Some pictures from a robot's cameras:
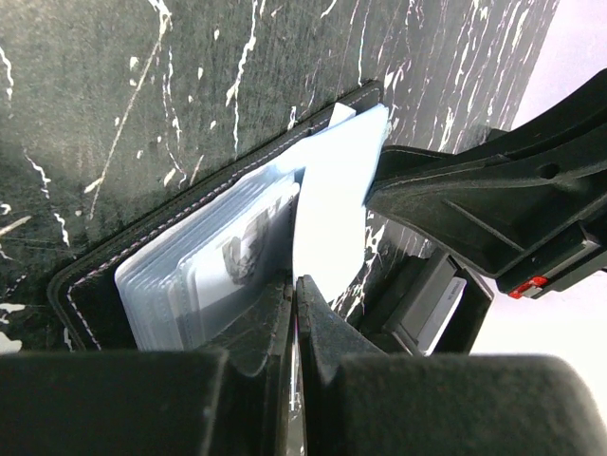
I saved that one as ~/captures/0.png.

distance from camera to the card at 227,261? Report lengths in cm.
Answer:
Estimated at 12.0 centimetres.
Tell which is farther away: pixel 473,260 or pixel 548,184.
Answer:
It would be pixel 473,260.
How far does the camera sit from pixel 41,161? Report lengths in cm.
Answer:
That's 8.0 centimetres.
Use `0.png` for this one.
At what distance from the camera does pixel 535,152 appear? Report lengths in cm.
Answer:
Maybe 18.7 centimetres.
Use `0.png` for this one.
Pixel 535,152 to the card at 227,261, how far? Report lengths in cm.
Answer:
It's about 15.1 centimetres.
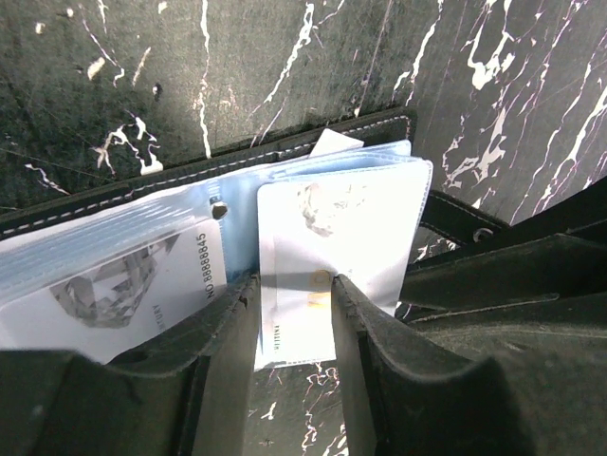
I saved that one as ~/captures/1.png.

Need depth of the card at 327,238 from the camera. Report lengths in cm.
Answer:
13.7 centimetres.
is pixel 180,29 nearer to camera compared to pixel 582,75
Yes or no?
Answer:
yes
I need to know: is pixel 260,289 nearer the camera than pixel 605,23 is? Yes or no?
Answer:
yes
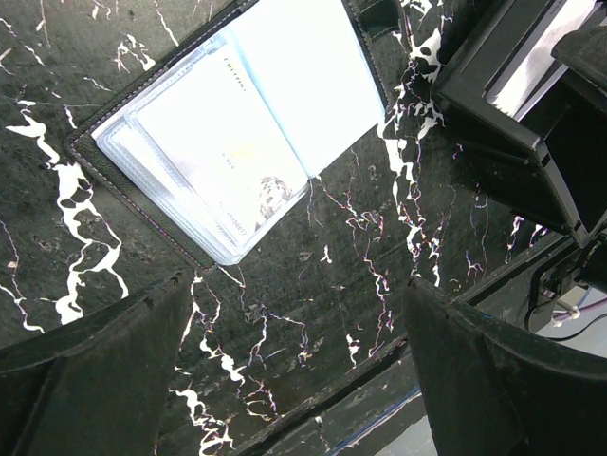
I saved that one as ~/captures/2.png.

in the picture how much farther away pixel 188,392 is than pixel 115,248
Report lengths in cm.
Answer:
Close to 6.6 centimetres.
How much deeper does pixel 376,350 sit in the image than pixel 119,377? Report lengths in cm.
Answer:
Approximately 27.5 centimetres.
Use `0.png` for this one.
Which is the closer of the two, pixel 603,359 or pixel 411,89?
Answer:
Pixel 411,89, by the look of it.
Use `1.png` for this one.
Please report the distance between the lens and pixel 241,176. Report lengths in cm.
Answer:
11.8 centimetres, roughly.
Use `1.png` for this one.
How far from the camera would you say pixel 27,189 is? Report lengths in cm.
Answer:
It's about 9.2 centimetres away.
